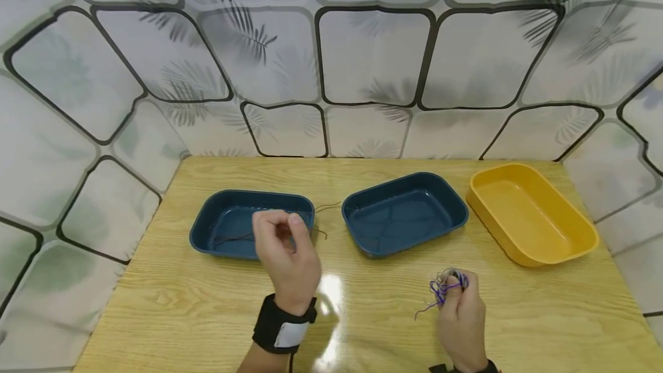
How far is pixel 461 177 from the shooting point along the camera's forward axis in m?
0.684

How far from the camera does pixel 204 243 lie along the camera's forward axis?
0.608m

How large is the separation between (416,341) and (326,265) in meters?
0.223

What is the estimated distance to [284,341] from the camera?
0.325 m

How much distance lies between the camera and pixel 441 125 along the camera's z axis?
25.32 inches

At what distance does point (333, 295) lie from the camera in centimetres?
54.7

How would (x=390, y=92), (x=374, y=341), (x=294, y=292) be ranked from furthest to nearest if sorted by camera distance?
(x=390, y=92)
(x=374, y=341)
(x=294, y=292)

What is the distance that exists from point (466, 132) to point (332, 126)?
0.309 meters

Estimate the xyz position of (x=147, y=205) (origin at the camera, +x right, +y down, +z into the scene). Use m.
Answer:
(-0.426, 0.049, 0.664)

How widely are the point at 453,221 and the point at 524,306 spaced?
0.689 feet

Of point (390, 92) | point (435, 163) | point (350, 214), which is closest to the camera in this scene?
point (390, 92)

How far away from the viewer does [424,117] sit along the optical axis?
624mm

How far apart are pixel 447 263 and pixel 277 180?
1.497ft

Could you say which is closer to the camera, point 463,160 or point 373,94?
point 373,94

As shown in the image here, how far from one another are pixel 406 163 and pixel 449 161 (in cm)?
10.9

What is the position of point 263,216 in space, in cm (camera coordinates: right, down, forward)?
(-8.4, 4.1, 35.1)

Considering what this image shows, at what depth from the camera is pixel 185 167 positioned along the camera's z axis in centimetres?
78.2

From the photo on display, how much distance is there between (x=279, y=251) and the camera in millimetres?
327

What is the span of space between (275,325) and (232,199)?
391 millimetres

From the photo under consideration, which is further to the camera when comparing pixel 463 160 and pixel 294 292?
pixel 463 160

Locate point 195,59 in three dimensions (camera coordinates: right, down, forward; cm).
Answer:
(-25.6, -26.5, 54.6)

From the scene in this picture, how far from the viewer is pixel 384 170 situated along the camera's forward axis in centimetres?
73.4
